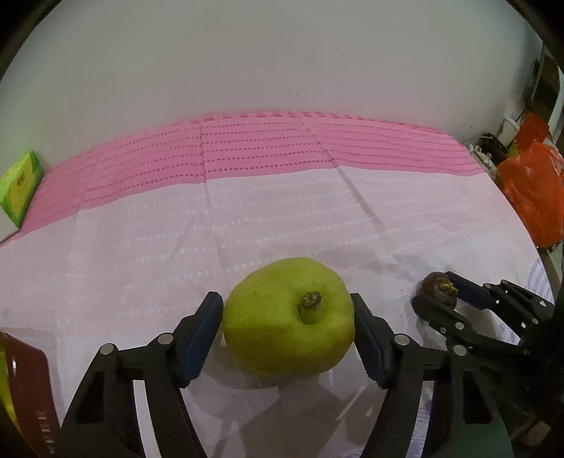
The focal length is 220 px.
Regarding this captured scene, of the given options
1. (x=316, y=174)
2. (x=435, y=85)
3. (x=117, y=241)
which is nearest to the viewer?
(x=117, y=241)

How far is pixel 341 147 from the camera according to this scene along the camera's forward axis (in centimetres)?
26.3

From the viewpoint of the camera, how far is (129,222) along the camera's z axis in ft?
0.509

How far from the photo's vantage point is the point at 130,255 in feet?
0.451

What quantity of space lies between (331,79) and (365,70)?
69 mm

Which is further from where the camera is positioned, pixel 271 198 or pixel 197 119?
pixel 197 119

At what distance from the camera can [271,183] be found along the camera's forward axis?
202 millimetres

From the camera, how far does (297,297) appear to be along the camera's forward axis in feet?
0.261

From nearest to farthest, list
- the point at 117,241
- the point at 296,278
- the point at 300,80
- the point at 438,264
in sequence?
the point at 296,278 < the point at 117,241 < the point at 438,264 < the point at 300,80

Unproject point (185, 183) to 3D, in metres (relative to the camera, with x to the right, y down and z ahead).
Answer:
(-0.094, -0.053, 0.189)

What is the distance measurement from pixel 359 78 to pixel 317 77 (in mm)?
78

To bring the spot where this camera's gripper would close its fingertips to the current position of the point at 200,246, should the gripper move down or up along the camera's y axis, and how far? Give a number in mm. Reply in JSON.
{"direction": "up", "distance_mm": 29}

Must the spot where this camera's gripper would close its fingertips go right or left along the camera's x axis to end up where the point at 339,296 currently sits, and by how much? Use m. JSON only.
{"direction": "right", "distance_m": 0.024}

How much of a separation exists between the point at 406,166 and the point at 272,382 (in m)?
0.315

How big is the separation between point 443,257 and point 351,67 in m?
0.310

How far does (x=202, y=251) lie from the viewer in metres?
0.150

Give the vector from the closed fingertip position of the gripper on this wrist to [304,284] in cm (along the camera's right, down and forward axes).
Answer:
(0.9, -1.7, -4.7)

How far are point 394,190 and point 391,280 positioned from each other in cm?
12.4

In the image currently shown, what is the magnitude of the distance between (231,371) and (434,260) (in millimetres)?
195

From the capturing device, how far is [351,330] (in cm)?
8.4

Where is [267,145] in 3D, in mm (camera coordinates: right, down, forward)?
(-18, -111, 242)

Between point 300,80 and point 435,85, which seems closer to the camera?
point 300,80

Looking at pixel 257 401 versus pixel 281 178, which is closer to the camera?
pixel 257 401

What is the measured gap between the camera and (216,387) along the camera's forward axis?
9.8cm

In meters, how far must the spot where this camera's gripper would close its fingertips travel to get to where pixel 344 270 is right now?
0.053

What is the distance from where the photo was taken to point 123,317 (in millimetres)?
111

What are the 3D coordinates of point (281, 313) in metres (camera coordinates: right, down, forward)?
(0.000, 0.028, 0.076)
